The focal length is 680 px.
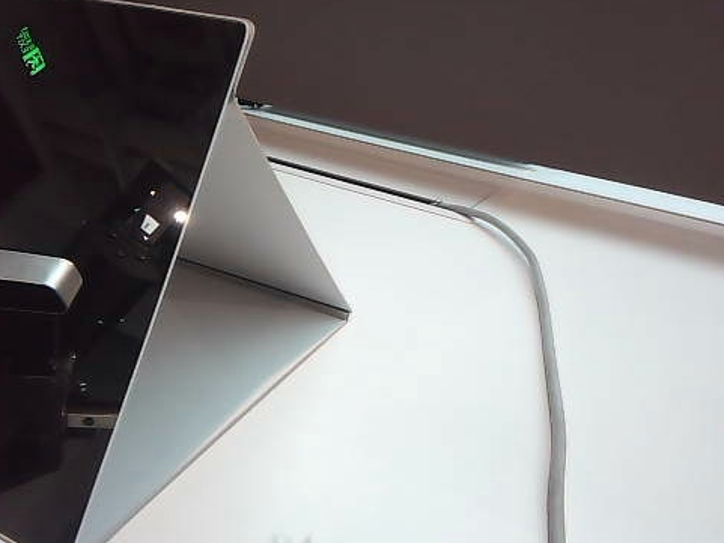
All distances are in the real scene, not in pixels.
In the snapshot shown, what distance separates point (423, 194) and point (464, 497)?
403mm

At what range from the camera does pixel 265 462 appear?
0.323 metres

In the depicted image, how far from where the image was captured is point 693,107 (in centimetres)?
62.5

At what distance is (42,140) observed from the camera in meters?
0.296

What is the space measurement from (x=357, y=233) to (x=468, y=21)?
10.34 inches

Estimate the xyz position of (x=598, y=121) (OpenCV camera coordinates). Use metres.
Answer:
(0.227, -0.145, 0.672)

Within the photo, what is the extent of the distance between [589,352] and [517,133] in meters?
0.344

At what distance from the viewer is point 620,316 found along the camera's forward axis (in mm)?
483

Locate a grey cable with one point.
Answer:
(548, 378)

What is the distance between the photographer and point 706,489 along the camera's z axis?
33.4 centimetres

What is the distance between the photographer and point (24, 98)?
0.982 ft

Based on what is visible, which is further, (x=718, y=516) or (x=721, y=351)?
(x=721, y=351)

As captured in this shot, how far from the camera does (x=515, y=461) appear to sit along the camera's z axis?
341 mm

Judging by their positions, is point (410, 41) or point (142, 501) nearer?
point (142, 501)

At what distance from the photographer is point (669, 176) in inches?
26.20

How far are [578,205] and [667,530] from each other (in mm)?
414

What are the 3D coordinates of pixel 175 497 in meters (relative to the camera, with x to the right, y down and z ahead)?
(-0.082, 0.099, 0.297)
